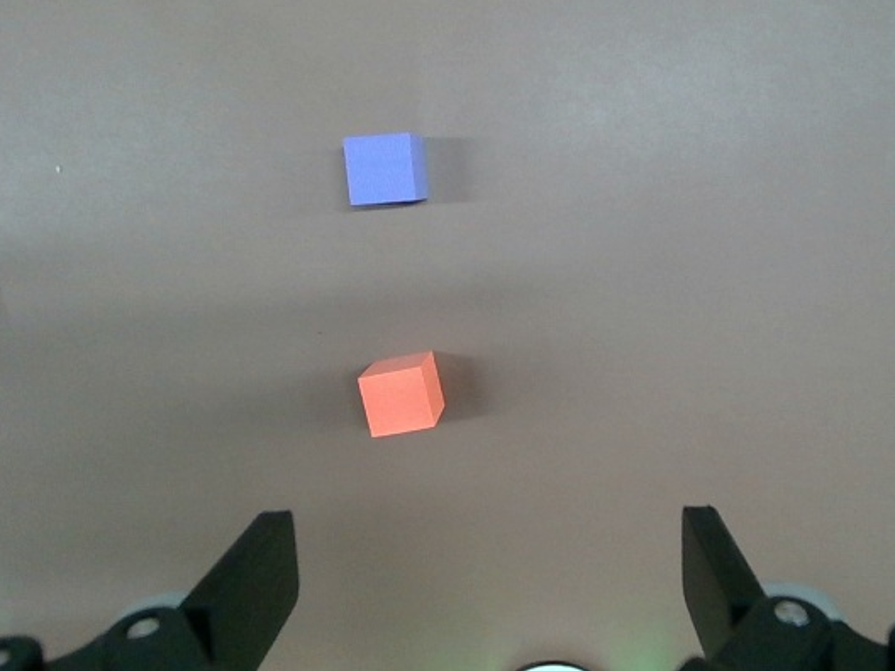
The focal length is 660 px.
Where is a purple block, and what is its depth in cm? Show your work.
Position in the image: (385, 171)
Endpoints: (346, 173), (427, 166)
Span in the image = √((427 − 346)² + (173 − 166)²) = 81 px
True span ≈ 7.4 cm
Depth = focal length × true span / span in the image = 660 × 7.4 / 81 = 60.3 cm
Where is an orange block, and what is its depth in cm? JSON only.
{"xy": [402, 395], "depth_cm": 61.8}
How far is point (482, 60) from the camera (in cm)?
62.8
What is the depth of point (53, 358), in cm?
68.9
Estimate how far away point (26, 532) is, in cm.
72.2
